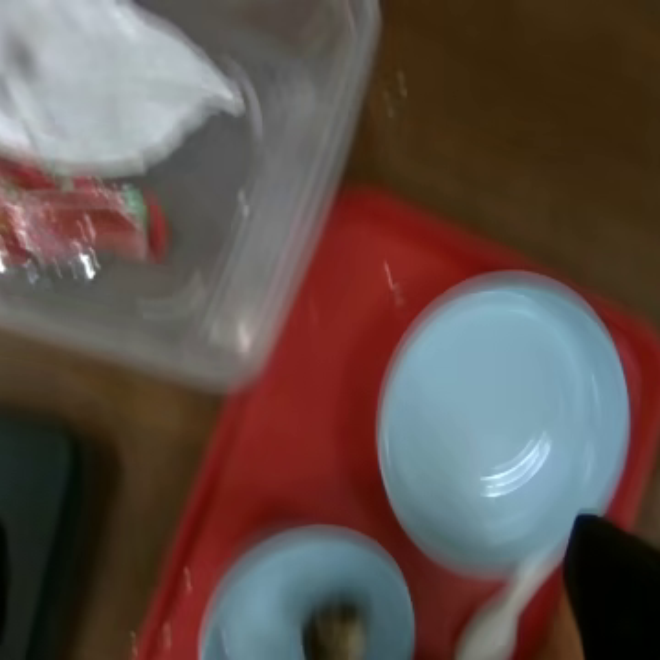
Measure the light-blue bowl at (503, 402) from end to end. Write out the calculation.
Real size ≈ 19.5 cm
Edge pixels: (503, 274), (503, 572)
Apparent size = 572 - 274 = 298 px
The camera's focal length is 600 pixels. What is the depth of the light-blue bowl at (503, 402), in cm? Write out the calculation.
Depth = focal length · real size / apparent size = 600 · 19.5 / 298 = 39.3 cm
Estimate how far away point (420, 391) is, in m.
0.372
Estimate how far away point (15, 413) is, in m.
0.310
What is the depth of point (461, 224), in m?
0.380
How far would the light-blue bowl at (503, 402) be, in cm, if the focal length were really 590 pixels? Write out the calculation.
Depth = focal length · real size / apparent size = 590 · 19.5 / 298 = 38.6 cm
